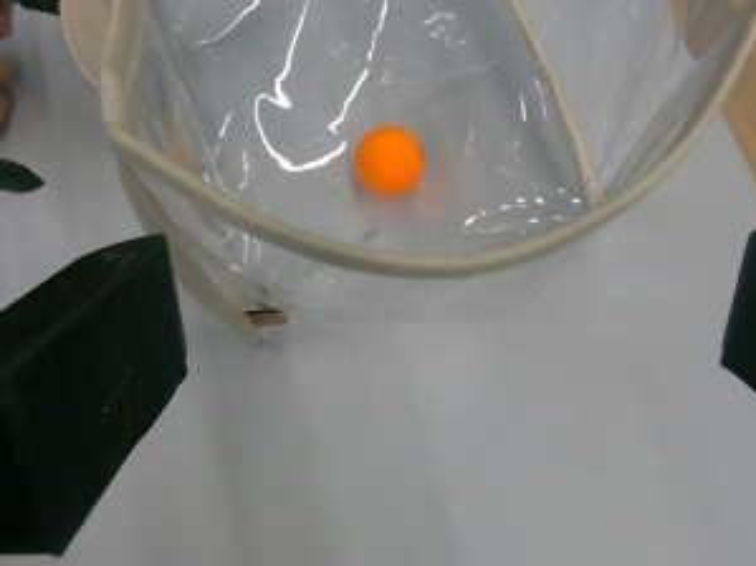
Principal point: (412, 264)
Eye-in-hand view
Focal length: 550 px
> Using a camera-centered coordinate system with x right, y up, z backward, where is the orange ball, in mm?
-13, 59, -320
